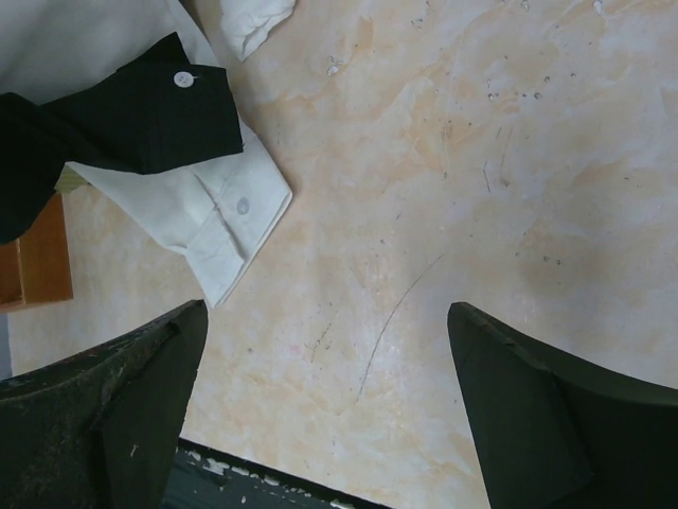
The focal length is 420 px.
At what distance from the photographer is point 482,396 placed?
4.66 inches

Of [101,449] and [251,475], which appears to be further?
[251,475]

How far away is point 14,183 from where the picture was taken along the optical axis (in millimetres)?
202

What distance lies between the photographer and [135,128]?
244 millimetres

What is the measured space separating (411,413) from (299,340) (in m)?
0.088

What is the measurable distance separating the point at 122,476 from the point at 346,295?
175mm

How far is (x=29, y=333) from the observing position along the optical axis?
0.588 meters

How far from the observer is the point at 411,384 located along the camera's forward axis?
232 mm

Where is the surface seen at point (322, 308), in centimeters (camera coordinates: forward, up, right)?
(26.7, -3.2, -1.0)

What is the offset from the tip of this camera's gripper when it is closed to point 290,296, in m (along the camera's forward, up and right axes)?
(0.134, -0.006, -0.029)

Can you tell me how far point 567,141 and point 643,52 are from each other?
4.1cm

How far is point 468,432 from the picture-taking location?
21.3 cm

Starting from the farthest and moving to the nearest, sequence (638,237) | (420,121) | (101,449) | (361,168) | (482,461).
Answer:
(361,168), (420,121), (638,237), (482,461), (101,449)

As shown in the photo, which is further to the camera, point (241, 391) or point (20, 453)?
point (241, 391)

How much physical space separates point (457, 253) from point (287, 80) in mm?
163

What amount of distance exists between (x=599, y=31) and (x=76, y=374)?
22.1 centimetres

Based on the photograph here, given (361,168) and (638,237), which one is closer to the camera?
(638,237)

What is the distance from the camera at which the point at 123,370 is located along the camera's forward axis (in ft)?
0.298

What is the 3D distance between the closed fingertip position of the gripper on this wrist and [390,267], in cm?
9.4

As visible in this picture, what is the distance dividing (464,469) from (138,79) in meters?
0.291

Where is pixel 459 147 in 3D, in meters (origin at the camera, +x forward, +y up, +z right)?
(0.210, 0.056, 0.061)

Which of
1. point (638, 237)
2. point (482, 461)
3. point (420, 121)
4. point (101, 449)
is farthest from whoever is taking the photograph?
point (420, 121)

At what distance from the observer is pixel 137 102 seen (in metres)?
0.247

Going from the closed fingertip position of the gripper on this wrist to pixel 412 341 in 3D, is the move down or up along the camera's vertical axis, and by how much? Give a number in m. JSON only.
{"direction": "down", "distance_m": 0.026}

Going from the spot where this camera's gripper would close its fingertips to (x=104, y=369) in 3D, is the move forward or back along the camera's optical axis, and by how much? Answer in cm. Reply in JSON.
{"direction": "back", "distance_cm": 6.2}

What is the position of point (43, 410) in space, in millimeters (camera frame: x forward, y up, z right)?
(66, -25, -47)

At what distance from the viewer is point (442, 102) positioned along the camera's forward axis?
214 mm
